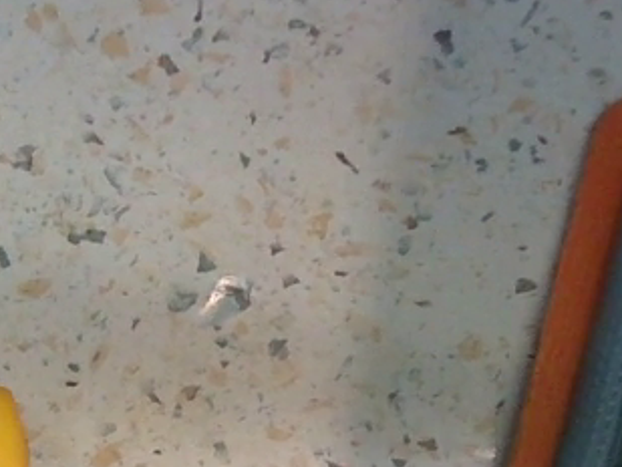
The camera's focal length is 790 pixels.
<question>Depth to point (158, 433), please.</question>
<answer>117 mm</answer>
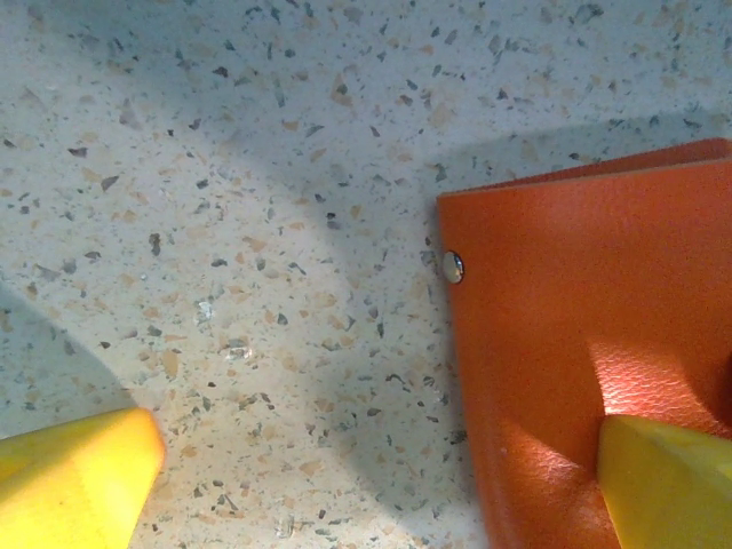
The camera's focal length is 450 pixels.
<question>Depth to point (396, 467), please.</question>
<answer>100 mm</answer>
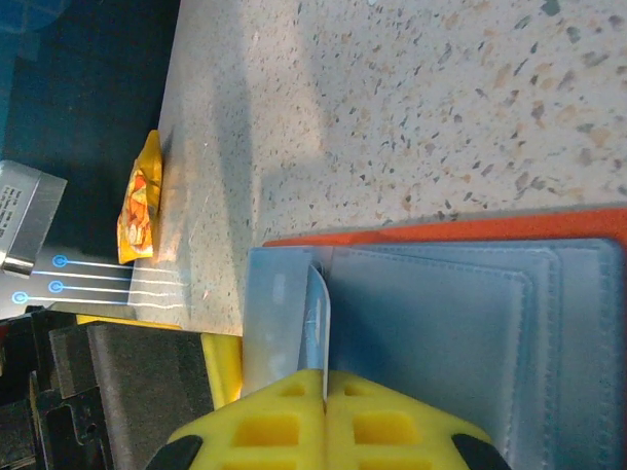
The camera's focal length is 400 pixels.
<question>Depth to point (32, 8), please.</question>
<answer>510 mm</answer>
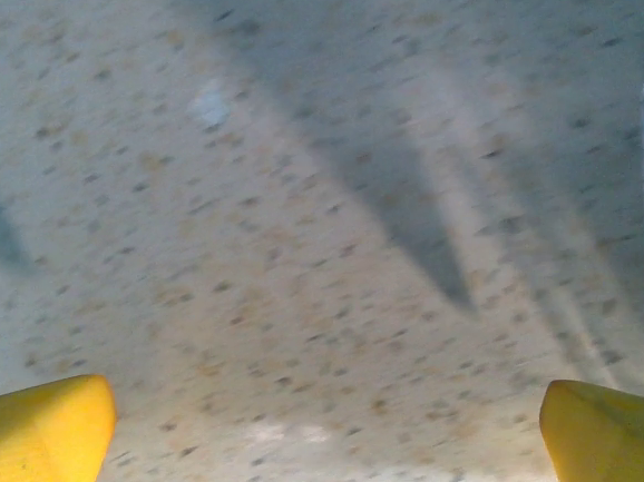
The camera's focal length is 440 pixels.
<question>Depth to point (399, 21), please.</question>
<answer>95 mm</answer>
